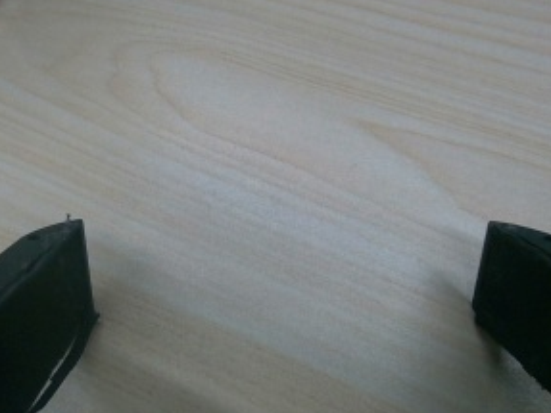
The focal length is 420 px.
> Is point (198,93) more in the foreground than point (154,277)? Write 1 for yes and 0 for no.
0
> Pick the farther one: point (336,298) or point (60,254).
point (336,298)
> Distance of point (60,254) relative to point (336,298)? [centimetres] Digits only.
6.2
